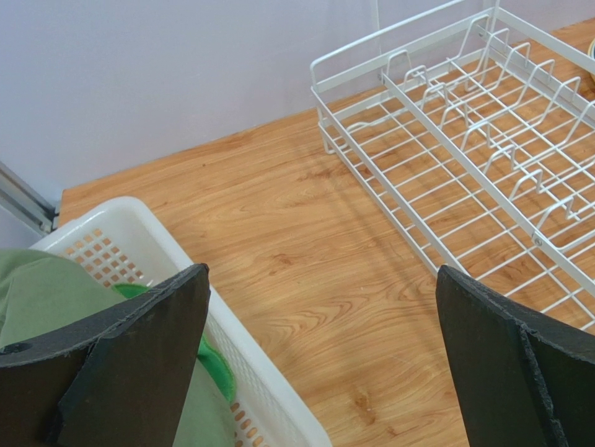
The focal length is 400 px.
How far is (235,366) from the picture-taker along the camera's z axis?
0.344 metres

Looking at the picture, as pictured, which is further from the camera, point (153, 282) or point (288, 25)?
point (288, 25)

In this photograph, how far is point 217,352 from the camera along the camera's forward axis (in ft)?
1.223

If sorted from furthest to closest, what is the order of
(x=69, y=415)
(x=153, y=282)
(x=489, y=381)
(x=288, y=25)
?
1. (x=288, y=25)
2. (x=153, y=282)
3. (x=489, y=381)
4. (x=69, y=415)

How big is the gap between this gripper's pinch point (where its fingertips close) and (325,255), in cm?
31.0

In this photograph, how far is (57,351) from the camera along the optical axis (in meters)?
0.073

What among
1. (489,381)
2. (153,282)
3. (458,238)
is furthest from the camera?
(153,282)

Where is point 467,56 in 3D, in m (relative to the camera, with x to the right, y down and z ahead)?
(0.229, -0.225, 0.527)

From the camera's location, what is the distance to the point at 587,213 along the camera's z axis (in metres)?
0.414

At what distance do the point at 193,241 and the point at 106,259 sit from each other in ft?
0.336

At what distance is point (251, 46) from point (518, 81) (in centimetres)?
37.5

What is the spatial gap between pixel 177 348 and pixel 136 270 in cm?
37.7

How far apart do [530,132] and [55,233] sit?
0.559 metres

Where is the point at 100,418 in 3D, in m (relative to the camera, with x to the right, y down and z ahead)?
(-0.038, 0.038, 0.080)

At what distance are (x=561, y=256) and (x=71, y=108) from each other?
57.7 cm

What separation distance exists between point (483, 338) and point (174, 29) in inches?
19.65

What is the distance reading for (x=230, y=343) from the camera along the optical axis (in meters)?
0.317

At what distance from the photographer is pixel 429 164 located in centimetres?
50.0

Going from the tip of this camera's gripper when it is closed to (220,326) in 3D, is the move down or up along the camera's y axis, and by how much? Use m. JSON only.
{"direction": "down", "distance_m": 0.061}

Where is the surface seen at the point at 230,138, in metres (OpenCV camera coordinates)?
(-0.098, -0.127, 0.610)

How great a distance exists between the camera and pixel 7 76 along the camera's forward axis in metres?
0.485

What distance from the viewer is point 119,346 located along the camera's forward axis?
8.6 cm

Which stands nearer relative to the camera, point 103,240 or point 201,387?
point 201,387

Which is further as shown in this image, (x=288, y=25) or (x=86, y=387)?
(x=288, y=25)

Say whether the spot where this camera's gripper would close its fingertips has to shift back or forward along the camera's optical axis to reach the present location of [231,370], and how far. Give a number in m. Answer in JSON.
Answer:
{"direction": "forward", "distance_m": 0.217}

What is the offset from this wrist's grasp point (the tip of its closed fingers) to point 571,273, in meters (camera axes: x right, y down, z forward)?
(0.221, 0.021, 0.172)

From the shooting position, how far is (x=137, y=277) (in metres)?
0.468
